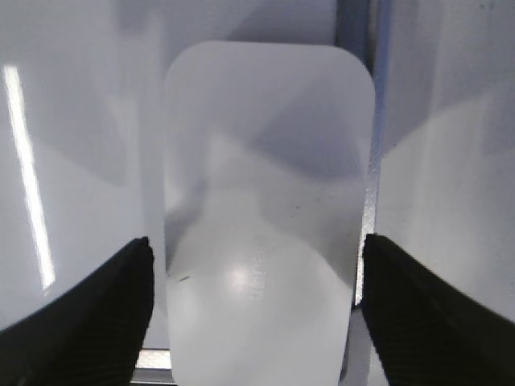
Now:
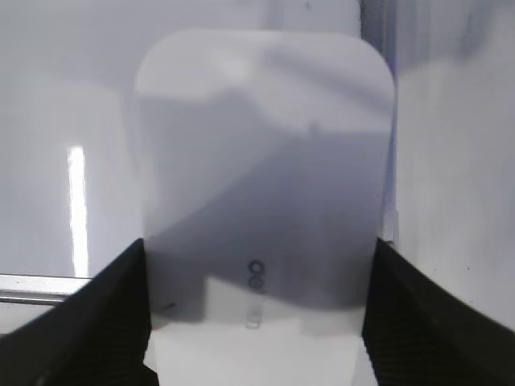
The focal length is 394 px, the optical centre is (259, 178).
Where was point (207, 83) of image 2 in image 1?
out of view
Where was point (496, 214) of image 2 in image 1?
[494, 250]
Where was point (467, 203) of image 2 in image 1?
[459, 237]
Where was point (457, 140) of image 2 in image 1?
[455, 161]
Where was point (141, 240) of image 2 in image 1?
on the gripper
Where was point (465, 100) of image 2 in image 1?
[472, 108]
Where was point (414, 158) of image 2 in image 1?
[396, 184]
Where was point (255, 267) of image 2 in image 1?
moved
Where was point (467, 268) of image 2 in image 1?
hidden
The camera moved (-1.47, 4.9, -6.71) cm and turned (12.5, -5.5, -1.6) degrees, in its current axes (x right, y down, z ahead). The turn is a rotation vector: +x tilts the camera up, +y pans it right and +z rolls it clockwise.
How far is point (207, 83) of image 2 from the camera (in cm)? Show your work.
Same point in image 1: out of view, so can't triangulate
Depth ~ 9.1 cm
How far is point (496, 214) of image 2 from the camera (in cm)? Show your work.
Same point in image 1: (494, 250)
Lens distortion: small
Corrected for the turn = (494, 250) rotated by (-12.5, 5.5, 1.6) degrees = (565, 361)
Disparity in y = 361 - 214 = 147 px
Pixels from centre = 361 - 178 = 183 px
Depth = (focal length * move down - pixels from centre * move ahead) / disparity = (394 * 4.9 - 183 * (-6.71)) / 147 = (1930.6 - (-1227.93)) / 147 = 3158.53 / 147 = 21.5 cm
